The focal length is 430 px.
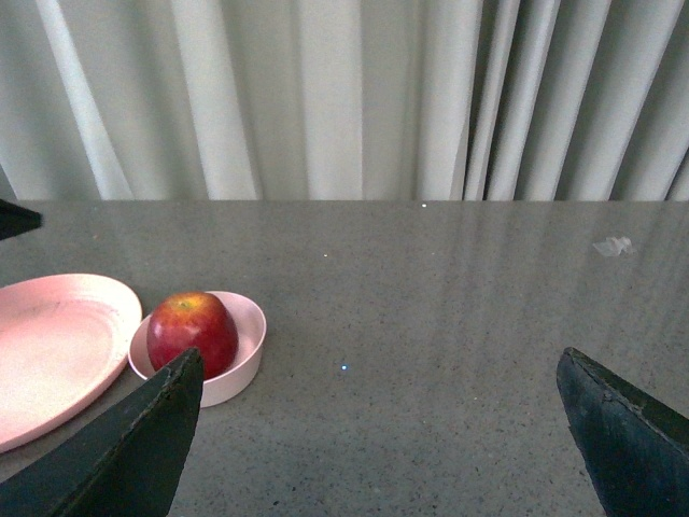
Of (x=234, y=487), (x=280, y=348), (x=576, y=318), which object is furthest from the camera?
(x=576, y=318)

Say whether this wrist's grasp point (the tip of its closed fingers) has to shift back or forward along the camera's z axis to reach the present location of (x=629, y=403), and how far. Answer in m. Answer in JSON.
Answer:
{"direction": "back", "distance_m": 0.022}

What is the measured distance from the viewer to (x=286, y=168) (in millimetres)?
713

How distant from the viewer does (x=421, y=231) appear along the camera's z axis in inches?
24.94

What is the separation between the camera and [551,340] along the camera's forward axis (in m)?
0.435

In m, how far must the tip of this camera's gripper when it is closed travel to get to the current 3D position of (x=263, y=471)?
0.262

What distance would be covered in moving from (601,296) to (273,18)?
1.805 feet

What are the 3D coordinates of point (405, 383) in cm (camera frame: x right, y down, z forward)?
(5.5, 10.9, 38.8)

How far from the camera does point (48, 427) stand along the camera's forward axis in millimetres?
333

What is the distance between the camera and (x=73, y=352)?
0.415 metres

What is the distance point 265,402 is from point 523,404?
223 millimetres

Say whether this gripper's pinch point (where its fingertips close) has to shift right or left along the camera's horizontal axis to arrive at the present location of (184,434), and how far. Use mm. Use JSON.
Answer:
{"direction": "left", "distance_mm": 42}

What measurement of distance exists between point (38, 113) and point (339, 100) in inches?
18.81

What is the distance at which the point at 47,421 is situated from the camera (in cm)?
32.8

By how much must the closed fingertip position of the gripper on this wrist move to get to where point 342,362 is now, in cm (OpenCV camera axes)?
(-1.0, 7.2, 30.9)

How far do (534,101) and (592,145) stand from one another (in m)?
0.135

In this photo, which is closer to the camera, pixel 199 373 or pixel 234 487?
pixel 199 373

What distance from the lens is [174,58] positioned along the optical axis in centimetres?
61.2

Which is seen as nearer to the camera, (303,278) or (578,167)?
(303,278)

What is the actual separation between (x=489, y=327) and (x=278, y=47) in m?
0.471

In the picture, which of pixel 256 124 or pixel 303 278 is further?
pixel 256 124

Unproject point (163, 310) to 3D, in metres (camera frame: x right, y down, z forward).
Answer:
(-0.154, 0.040, 0.361)

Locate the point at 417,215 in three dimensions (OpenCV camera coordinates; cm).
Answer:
(11.4, -7.5, 67.7)

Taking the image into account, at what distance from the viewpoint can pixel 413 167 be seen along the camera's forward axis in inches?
27.59

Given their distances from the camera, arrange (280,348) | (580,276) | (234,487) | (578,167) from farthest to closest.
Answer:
(578,167) > (580,276) > (280,348) > (234,487)

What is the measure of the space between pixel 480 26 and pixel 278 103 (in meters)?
0.302

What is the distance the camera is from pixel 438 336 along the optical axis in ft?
1.443
